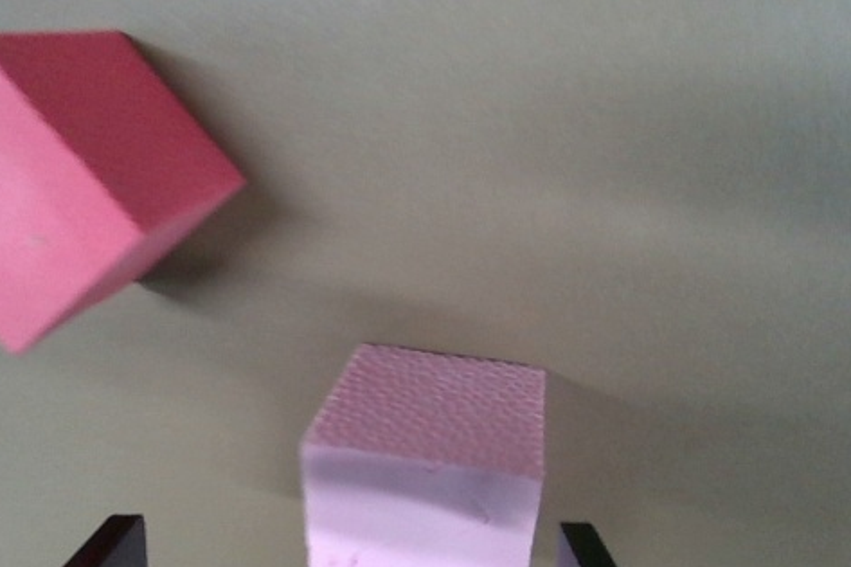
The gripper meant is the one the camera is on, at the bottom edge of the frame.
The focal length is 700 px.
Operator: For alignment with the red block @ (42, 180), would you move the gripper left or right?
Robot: Left.
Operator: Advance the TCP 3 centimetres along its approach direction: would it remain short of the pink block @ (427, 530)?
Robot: No.
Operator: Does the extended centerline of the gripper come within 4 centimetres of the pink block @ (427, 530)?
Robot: Yes.
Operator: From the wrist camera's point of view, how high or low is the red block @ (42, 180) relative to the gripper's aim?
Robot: Up: 8.9 centimetres.
